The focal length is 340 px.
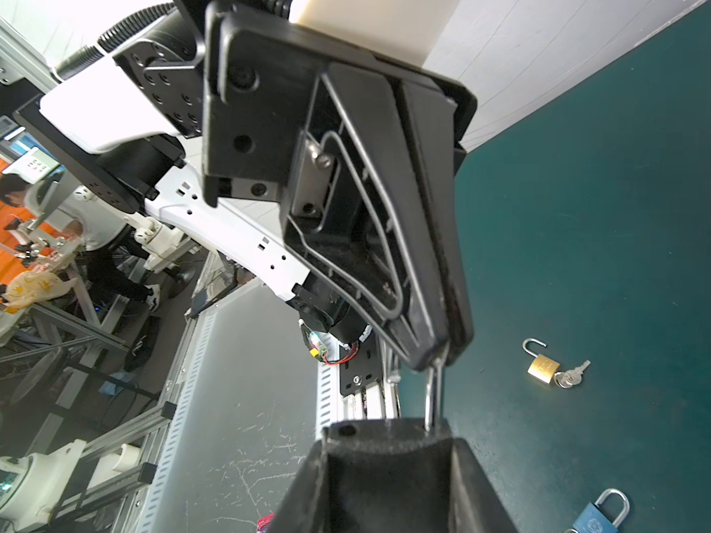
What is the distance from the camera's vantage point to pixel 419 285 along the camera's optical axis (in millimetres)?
81

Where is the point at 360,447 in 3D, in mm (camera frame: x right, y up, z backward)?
(2, -41, -83)

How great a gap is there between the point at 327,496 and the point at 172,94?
21.5 cm

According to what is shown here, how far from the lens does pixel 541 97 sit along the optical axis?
64.5 centimetres

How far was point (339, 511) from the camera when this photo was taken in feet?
0.28

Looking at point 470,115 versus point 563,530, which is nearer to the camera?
point 470,115

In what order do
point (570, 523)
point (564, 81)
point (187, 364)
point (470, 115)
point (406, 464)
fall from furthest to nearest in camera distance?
point (187, 364), point (564, 81), point (570, 523), point (470, 115), point (406, 464)

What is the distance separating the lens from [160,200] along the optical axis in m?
0.42

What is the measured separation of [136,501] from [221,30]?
0.81 metres

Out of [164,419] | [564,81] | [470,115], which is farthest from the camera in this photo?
[164,419]

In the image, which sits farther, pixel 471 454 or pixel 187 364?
pixel 187 364

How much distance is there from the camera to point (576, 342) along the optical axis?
1.173 ft

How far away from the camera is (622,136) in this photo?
471 mm

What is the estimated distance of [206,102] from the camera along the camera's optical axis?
107 millimetres

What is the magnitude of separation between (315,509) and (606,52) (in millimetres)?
823

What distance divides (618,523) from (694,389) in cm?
12.9

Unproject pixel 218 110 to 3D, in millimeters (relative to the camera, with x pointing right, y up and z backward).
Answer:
(-40, 44, -107)

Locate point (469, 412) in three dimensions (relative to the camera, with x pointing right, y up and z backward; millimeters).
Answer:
(134, -158, -387)

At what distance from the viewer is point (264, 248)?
470mm

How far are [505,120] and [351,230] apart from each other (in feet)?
2.23

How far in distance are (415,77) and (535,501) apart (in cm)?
35.8

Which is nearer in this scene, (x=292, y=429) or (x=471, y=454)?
(x=471, y=454)

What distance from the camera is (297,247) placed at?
0.434 ft
